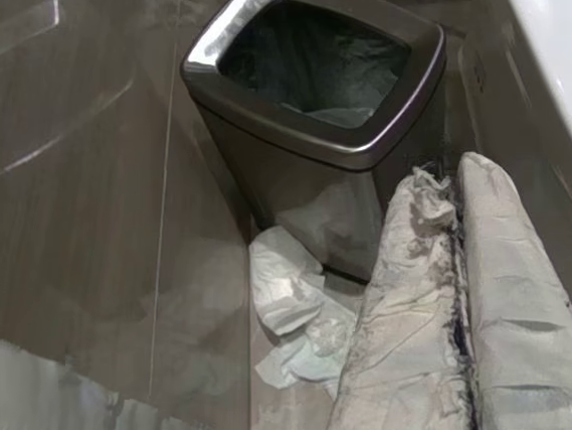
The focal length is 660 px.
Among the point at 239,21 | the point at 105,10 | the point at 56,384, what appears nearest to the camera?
the point at 56,384

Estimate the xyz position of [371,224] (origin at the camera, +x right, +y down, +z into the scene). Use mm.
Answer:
(95, 10, 719)

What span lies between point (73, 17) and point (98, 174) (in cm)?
11.5

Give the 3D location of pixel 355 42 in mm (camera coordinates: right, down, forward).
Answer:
(76, -186, 713)

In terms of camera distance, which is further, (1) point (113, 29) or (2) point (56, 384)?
(1) point (113, 29)

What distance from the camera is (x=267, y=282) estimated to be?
2.875 feet

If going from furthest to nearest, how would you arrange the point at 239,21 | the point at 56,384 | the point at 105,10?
the point at 239,21 > the point at 105,10 > the point at 56,384

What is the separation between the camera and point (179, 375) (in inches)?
24.78

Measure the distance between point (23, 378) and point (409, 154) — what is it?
513 mm

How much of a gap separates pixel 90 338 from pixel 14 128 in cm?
15.3

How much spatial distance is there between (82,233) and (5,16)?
0.486 ft

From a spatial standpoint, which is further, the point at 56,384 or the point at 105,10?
the point at 105,10

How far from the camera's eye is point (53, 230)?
452mm

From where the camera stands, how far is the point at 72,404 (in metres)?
0.230

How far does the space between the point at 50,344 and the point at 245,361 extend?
0.435 meters

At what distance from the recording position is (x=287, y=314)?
2.697 feet

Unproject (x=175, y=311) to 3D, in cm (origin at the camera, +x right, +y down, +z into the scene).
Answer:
(-10.1, 9.0, 63.9)

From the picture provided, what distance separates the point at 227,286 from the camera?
2.657ft

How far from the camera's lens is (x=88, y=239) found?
19.53 inches

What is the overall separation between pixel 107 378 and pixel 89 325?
44 mm

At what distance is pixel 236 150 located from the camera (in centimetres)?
72.8

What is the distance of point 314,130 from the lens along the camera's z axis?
2.010 feet
